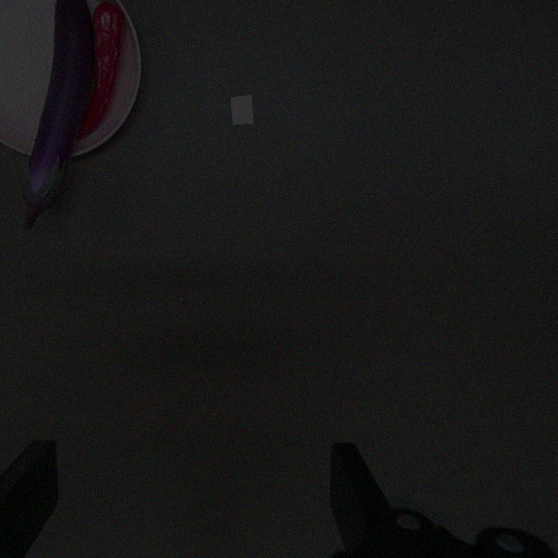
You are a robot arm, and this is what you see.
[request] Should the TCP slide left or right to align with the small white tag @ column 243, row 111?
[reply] Right
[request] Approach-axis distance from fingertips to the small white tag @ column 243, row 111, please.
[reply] ~14.8 inches
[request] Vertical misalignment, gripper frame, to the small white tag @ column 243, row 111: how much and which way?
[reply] 8.4 inches up
